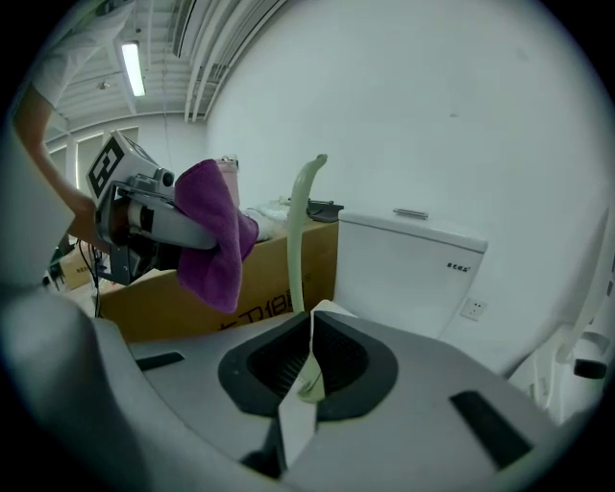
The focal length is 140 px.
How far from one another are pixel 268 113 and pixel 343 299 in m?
1.266

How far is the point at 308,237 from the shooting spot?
1.578ft

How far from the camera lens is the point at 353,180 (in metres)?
0.568

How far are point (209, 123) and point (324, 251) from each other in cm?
353.2

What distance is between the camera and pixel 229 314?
330mm

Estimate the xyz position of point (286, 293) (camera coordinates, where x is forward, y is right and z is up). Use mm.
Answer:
(468, -79, -176)

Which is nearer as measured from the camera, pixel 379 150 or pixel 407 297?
pixel 407 297

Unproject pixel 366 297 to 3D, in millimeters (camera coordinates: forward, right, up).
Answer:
(385, 162, -161)

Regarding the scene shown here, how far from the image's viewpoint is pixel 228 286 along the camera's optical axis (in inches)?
4.11

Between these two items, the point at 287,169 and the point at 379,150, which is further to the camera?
the point at 287,169

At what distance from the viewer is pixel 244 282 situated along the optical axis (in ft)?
1.144

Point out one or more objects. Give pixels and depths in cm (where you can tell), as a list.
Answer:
- cardboard box [173,307]
- white tank [414,278]: 27.9 cm
- brush [299,239]

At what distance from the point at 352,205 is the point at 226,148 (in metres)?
1.968

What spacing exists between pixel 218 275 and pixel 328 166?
0.675 meters

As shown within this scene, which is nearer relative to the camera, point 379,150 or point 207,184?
point 207,184

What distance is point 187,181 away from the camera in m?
0.083

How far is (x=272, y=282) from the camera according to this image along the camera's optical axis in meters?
0.415

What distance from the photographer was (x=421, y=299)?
27.4cm
